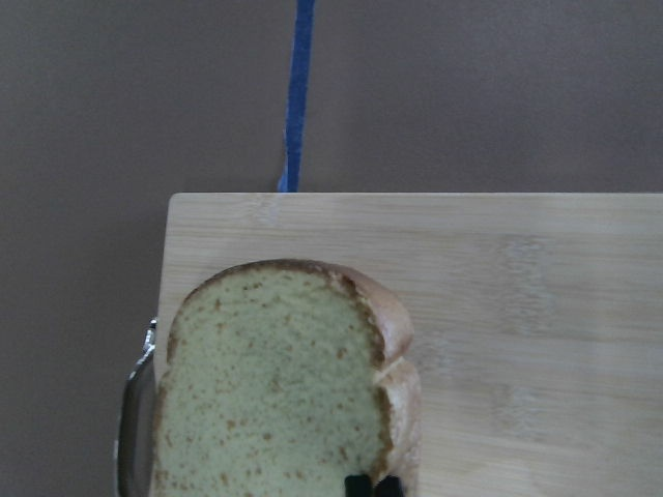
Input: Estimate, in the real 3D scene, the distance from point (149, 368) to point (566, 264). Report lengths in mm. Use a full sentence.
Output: The segment joining point (149, 368) and point (566, 264) has a length of 197 millimetres.
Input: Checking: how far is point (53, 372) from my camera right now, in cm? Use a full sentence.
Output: Point (53, 372) sits 26.0 centimetres from the camera.
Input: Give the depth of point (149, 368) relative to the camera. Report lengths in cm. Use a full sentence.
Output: The estimated depth of point (149, 368) from the camera is 24.0 centimetres.
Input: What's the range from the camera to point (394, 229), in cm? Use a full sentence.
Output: Relative to the camera, point (394, 229) sits at a depth of 20.2 centimetres.
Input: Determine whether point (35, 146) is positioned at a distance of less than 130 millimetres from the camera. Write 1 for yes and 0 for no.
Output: 0
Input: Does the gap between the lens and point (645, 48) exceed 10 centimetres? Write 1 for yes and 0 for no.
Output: 1
